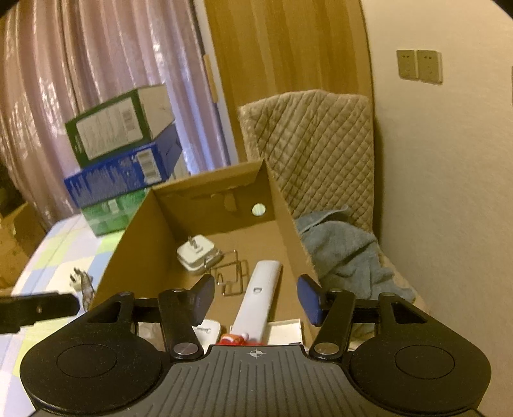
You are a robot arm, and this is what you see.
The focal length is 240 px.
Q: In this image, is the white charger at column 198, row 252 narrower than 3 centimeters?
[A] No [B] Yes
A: A
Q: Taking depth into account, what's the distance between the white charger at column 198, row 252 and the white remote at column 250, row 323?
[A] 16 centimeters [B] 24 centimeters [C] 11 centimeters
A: A
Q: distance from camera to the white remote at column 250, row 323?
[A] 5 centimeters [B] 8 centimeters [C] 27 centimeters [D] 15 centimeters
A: C
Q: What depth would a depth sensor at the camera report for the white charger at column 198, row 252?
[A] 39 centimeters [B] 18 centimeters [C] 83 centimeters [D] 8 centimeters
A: A
